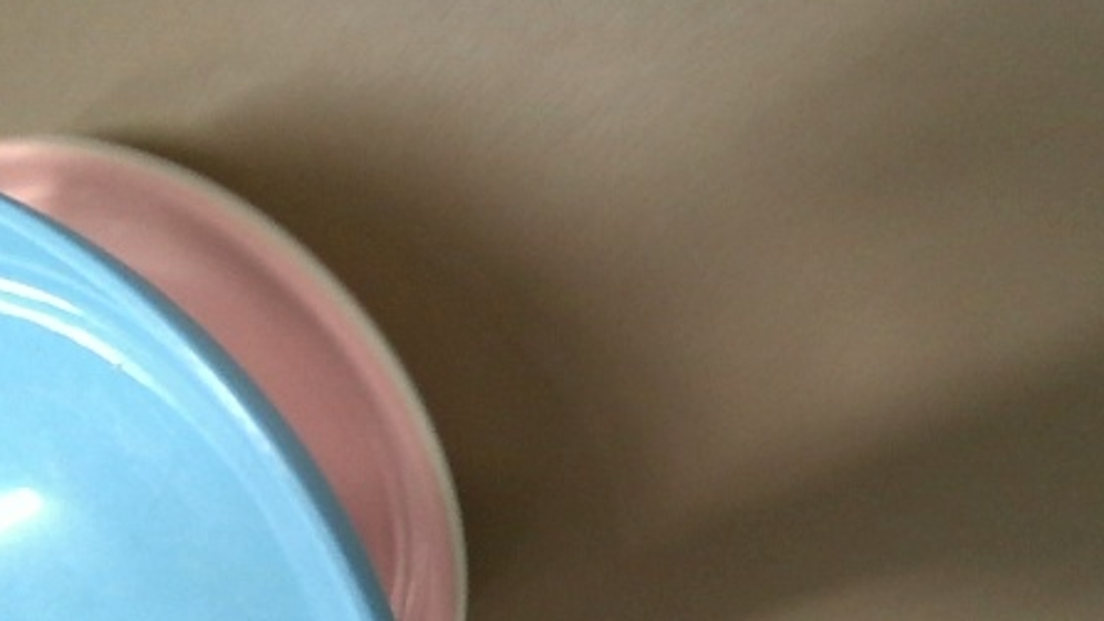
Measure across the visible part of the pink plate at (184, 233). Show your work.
Physical span ≈ 15.2 cm
Edge pixels: (55, 139), (465, 598)
Apparent span = √((465 − 55)² + (598 − 139)²) = 615 px
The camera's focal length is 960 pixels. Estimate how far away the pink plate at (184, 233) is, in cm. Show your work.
Depth = focal length × physical span ÷ apparent span = 960 × 15.2 ÷ 615 = 23.7 cm
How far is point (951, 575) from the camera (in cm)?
21.6
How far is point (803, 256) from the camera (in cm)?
20.2
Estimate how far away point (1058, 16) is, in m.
0.174
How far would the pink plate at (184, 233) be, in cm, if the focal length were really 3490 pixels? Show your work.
Depth = focal length × physical span ÷ apparent span = 3490 × 15.2 ÷ 615 = 86.3 cm
